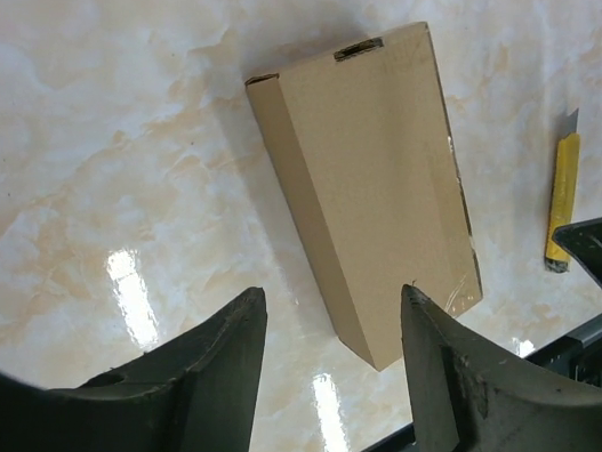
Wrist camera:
distance from camera to pixel (396, 330) (mm): 266
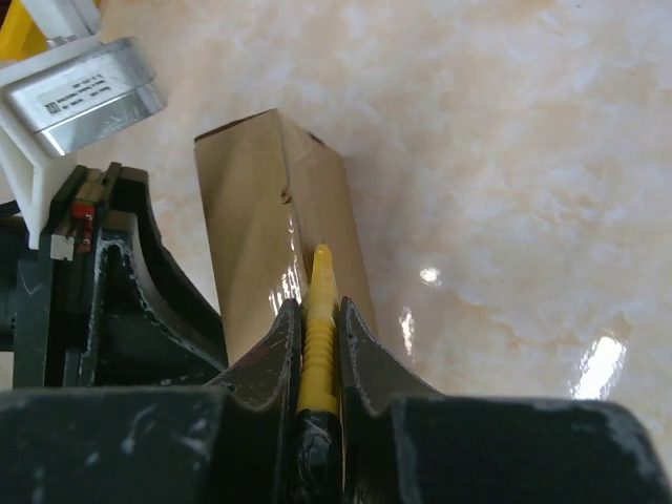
distance from camera to pixel (97, 218) (mm): 151
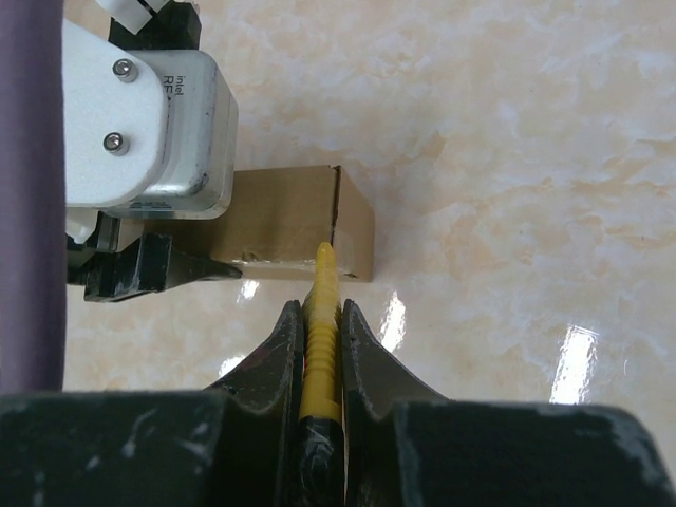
distance from camera to pixel (383, 92) (mm): 308
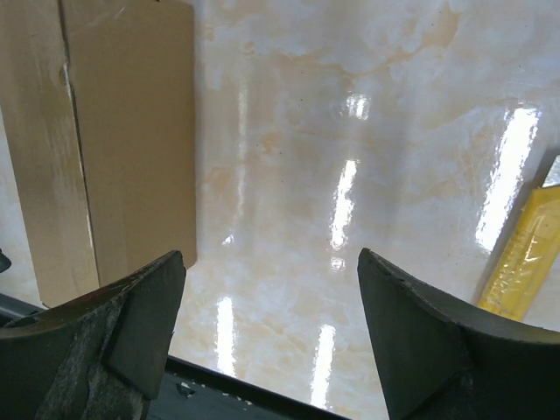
distance from camera to pixel (113, 257) (mm): 189
